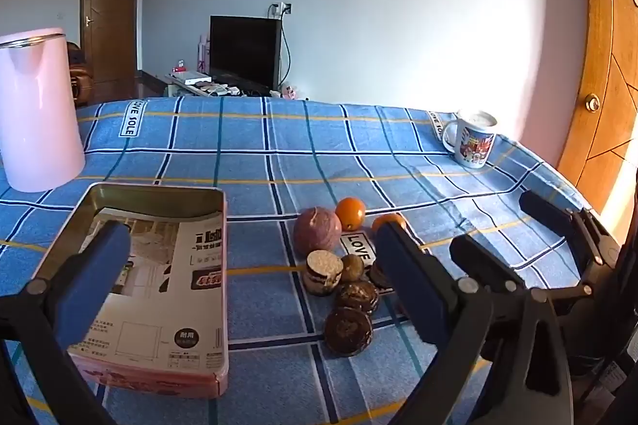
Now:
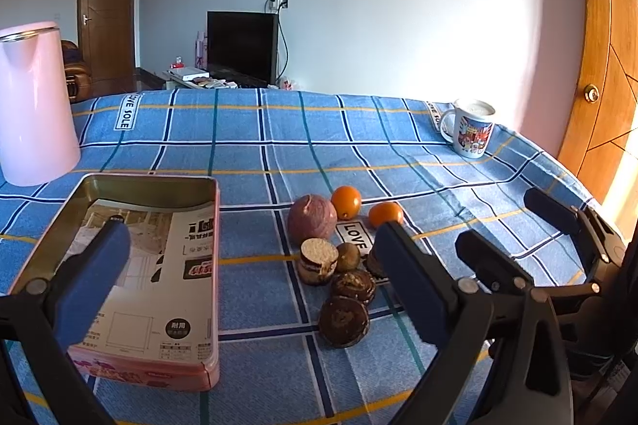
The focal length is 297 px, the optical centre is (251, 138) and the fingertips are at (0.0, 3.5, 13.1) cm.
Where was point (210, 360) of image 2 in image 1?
[222, 370]
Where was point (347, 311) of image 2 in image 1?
[351, 321]
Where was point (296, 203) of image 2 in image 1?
[301, 215]
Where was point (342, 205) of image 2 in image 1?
[346, 216]
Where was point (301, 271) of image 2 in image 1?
[306, 282]
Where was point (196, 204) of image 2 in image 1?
[203, 214]
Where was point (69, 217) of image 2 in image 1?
[75, 225]
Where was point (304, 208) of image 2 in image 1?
[310, 220]
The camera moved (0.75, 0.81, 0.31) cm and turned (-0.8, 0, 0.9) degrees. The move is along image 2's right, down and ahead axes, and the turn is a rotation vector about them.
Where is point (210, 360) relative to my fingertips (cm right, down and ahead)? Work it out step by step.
In image 1: (222, 370)
Lens distortion: too large to triangulate
Depth by eye ≈ 12.7 cm
Right of the camera ≈ -2.2 cm
Down from the camera ≈ 12.0 cm
From the fingertips = (right, down, depth) - fingertips = (-2.2, 12.0, 12.7) - (0.0, 3.5, 13.1) = (-2.2, 8.5, -0.4) cm
Between the fingers? no
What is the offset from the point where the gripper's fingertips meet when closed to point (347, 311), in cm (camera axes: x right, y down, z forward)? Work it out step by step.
In image 1: (351, 321)
Lens distortion: too large to triangulate
Depth by eye ≈ 17.7 cm
Right of the camera ≈ 6.8 cm
Down from the camera ≈ 12.2 cm
From the fingertips = (right, down, depth) - fingertips = (6.8, 12.2, 17.7) - (0.0, 3.5, 13.1) = (6.8, 8.7, 4.6) cm
Between the fingers? no
